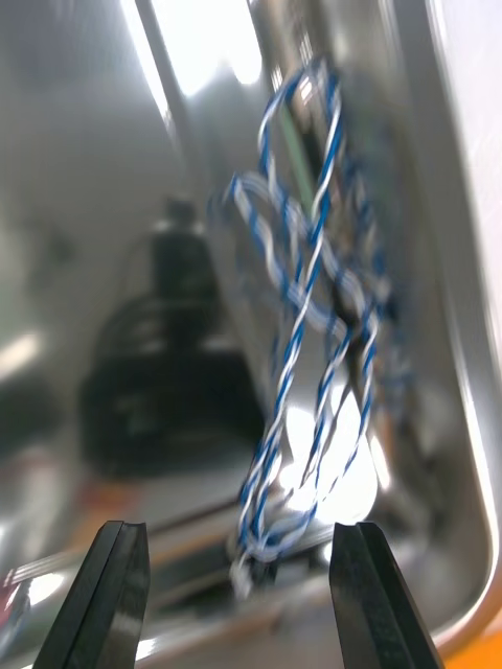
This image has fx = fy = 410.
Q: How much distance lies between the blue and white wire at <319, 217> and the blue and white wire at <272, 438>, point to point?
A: 6.8 cm
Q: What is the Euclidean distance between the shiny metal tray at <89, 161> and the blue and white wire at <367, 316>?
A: 8.8 cm
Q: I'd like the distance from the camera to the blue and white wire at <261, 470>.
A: 13.0 cm
